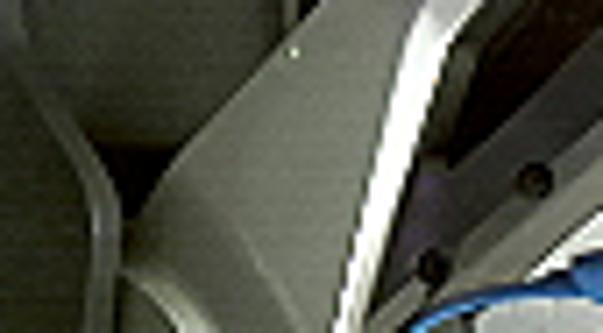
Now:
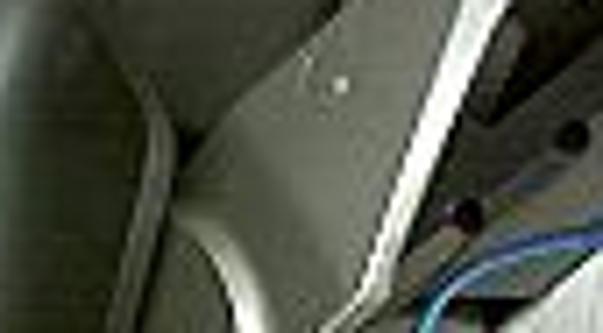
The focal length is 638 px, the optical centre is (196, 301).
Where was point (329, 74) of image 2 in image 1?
[276, 123]
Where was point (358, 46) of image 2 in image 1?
[304, 84]
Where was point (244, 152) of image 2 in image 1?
[195, 207]
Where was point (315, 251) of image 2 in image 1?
[279, 312]
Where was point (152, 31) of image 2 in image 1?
[85, 50]
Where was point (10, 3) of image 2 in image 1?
out of view
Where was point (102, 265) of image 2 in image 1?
out of view
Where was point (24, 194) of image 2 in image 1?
out of view
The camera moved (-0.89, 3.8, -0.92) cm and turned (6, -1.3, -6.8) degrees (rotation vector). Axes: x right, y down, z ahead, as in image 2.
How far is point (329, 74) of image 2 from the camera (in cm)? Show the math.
Match in image 1: (276, 123)
Lens distortion: small
Without the rotation = (276, 123) rotated by (-6, 1.3, 6.8) degrees = (305, 204)
Shift in y = 204 − 74 = 130 px
Pixels from centre = 204 − 301 = -97 px
Depth = (focal length × move down − pixels from centre × move ahead) ÷ shift = (638 × 3.8 − (-97) × (-0.92)) ÷ 130 = (2424.4 − 89.24) ÷ 130 = 2335.16 ÷ 130 = 18.0 cm
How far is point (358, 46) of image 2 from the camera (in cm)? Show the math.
Match in image 1: (304, 84)
Lens distortion: small
Without the rotation = (304, 84) rotated by (-6, 1.3, 6.8) degrees = (336, 170)
Shift in y = 170 − 46 = 124 px
Pixels from centre = 170 − 301 = -131 px
Depth = (focal length × move down − pixels from centre × move ahead) ÷ shift = (638 × 3.8 − (-131) × (-0.92)) ÷ 124 = (2424.4 − 120.52) ÷ 124 = 2303.88 ÷ 124 = 18.6 cm
